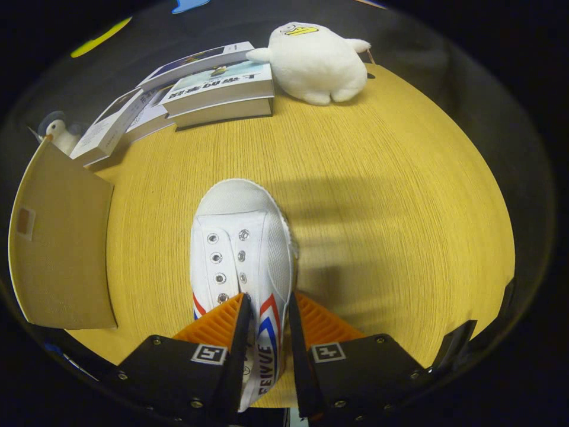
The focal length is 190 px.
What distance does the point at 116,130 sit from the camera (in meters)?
0.223

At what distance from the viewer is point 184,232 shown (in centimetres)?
19.7

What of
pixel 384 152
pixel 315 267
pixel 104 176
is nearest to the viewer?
pixel 315 267

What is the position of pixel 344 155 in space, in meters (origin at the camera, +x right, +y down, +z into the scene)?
(0.074, -0.080, 0.219)

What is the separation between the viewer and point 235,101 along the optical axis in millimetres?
221

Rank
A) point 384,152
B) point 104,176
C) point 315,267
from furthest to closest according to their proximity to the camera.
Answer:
point 104,176, point 384,152, point 315,267

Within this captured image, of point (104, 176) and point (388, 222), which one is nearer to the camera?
point (388, 222)

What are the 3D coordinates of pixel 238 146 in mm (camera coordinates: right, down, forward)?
(-59, -102, 237)

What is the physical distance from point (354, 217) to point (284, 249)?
0.091 meters

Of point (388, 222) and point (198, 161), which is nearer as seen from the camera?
point (388, 222)

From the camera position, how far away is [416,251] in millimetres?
171

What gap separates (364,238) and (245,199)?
122 mm

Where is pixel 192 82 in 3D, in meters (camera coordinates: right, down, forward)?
(-0.139, -0.244, 0.216)

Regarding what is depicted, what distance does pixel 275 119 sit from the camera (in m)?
0.252

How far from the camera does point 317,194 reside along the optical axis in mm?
202

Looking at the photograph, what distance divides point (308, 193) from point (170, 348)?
0.191 meters

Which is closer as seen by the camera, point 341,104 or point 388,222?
point 388,222

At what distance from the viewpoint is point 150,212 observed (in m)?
0.212

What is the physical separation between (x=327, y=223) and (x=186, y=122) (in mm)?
270

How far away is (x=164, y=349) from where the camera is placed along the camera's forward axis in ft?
0.174

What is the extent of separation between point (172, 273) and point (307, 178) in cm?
19.4

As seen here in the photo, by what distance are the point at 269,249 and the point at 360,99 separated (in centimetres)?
32.5

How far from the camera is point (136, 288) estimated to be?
174 millimetres
